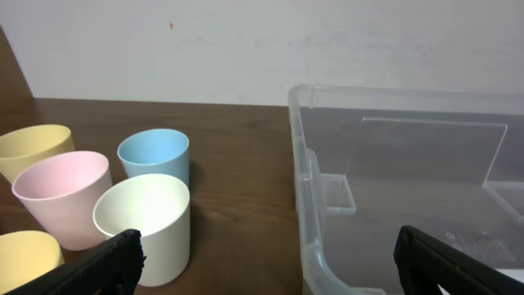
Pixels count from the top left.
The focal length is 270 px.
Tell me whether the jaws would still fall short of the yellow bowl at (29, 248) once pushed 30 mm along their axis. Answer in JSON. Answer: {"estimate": true}
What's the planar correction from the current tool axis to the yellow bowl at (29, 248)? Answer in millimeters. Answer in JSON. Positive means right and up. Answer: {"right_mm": -177, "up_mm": -85}
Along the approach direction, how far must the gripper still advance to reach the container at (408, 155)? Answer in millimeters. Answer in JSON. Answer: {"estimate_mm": 256}
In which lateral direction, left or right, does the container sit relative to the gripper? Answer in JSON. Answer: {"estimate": "right"}
